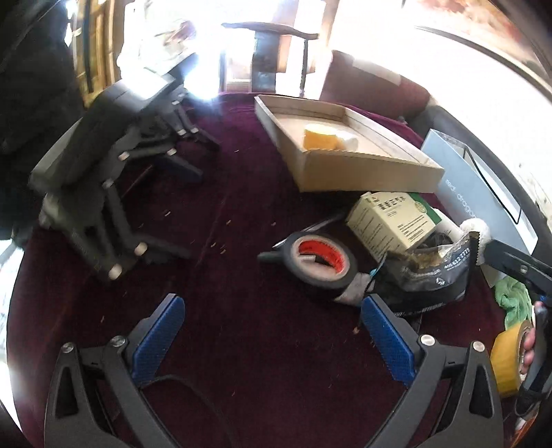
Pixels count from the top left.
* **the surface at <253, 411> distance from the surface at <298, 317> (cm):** 8.0
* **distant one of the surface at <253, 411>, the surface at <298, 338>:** surface at <298, 338>
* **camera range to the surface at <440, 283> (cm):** 12.6
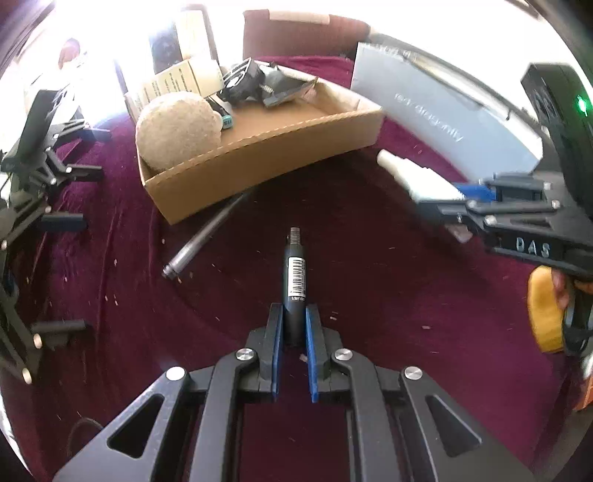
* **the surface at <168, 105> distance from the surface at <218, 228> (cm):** 10.0
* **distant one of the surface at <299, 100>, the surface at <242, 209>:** surface at <299, 100>
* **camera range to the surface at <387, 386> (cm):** 6.7
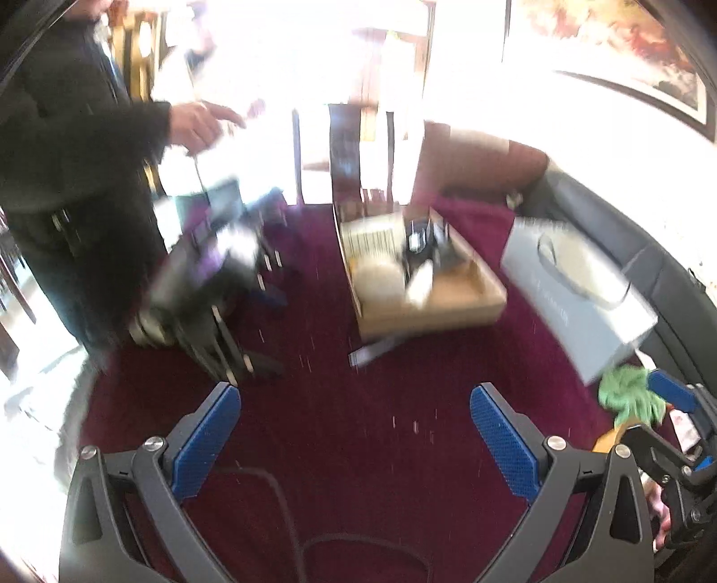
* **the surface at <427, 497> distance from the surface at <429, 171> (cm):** 156.1
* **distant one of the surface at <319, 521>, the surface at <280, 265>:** surface at <280, 265>
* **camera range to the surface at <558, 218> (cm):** 120.4
